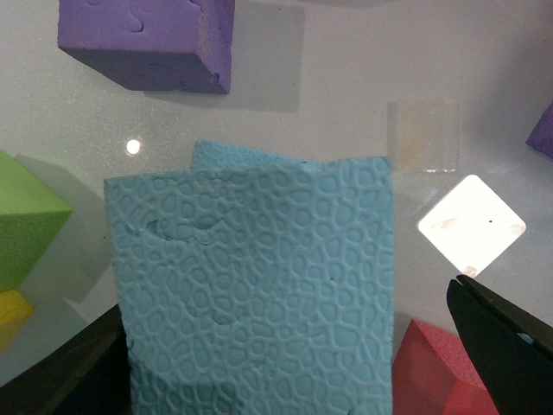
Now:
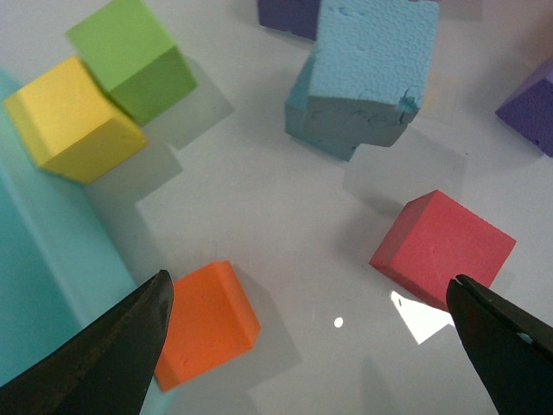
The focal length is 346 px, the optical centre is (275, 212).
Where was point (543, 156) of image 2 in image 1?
out of view
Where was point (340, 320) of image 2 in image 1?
out of view
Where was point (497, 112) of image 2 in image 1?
[528, 143]
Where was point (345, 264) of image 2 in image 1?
out of view
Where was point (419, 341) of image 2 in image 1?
out of view
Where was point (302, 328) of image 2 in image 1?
out of view
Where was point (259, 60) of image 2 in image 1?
[147, 144]
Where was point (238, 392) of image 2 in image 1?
out of view
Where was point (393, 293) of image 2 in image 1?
out of view
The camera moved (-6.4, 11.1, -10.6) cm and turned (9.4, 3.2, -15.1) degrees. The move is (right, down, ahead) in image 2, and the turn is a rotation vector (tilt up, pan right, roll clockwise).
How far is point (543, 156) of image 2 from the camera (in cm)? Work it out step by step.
In image 1: out of view, so can't triangulate
Estimated depth ≈ 28.7 cm
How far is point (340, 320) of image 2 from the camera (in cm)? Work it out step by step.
In image 1: out of view, so can't triangulate
Estimated depth ≈ 27.0 cm
